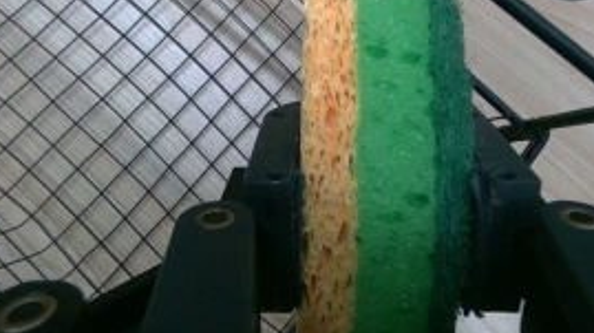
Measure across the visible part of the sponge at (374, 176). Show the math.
Real size ~ 2.6 cm
Endpoints: (304, 175), (466, 179)
Size in pixels = sqrt((466 - 304)**2 + (179 - 175)**2) = 162 px
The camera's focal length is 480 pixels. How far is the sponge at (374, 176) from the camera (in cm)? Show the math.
Distance = focal length * real size / size in pixels = 480 * 2.6 / 162 = 7.7 cm
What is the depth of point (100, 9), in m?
0.20
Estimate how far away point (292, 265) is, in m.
0.08
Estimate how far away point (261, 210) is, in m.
0.07
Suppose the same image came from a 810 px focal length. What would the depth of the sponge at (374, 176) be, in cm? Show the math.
Distance = focal length * real size / size in pixels = 810 * 2.6 / 162 = 13.0 cm
